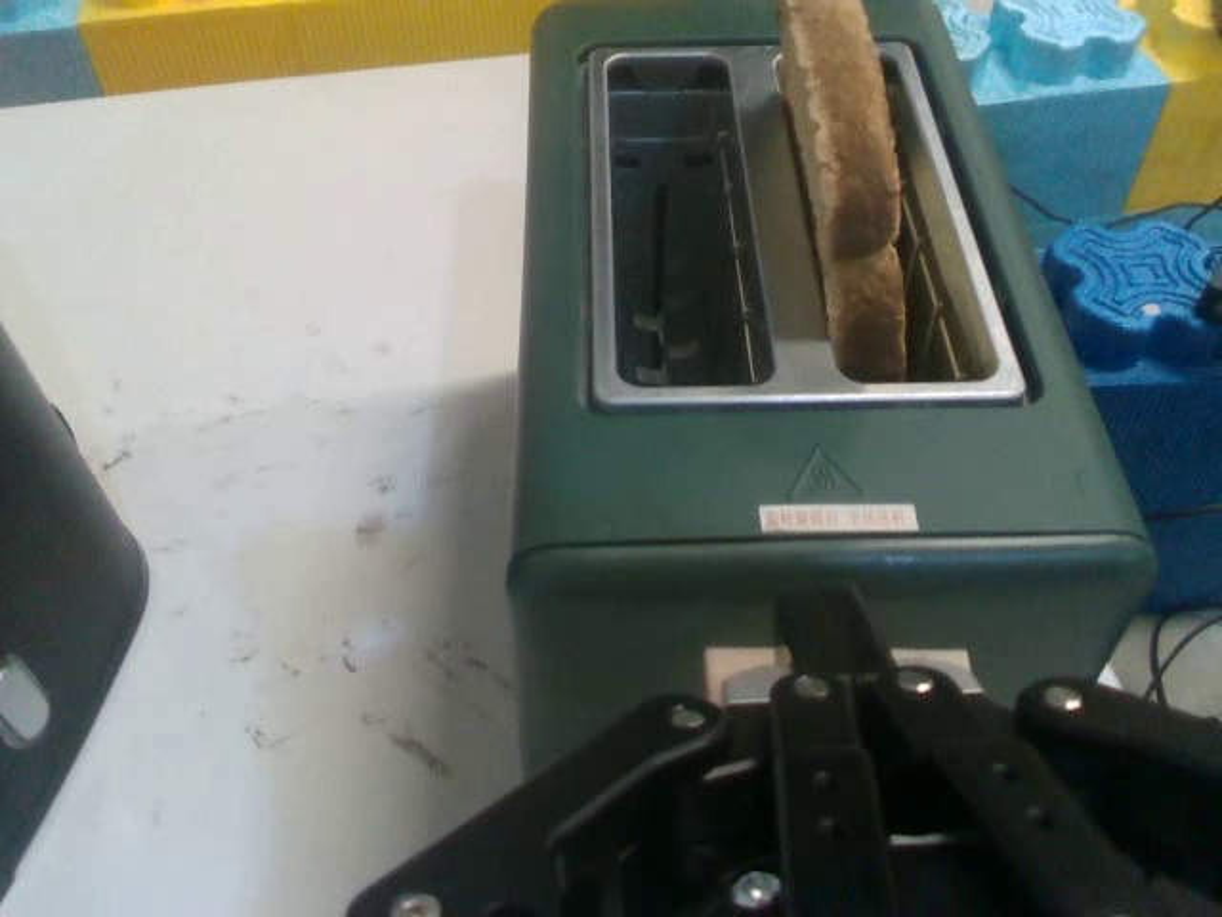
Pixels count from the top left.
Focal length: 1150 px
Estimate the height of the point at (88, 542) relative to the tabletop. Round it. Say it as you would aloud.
five centimetres
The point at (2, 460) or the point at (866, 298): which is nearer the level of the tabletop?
the point at (2, 460)
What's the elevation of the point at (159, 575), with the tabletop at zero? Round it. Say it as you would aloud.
zero centimetres
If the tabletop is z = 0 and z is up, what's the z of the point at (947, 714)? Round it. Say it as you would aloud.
twenty-two centimetres
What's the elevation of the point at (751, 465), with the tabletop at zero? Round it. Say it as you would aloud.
sixteen centimetres
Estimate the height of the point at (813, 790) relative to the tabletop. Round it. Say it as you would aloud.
twenty-three centimetres
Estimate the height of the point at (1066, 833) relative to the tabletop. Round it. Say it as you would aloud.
twenty-four centimetres
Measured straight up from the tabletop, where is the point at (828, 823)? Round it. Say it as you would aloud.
twenty-three centimetres
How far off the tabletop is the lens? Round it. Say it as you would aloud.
thirty-four centimetres
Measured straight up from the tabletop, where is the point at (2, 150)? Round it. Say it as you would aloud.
zero centimetres
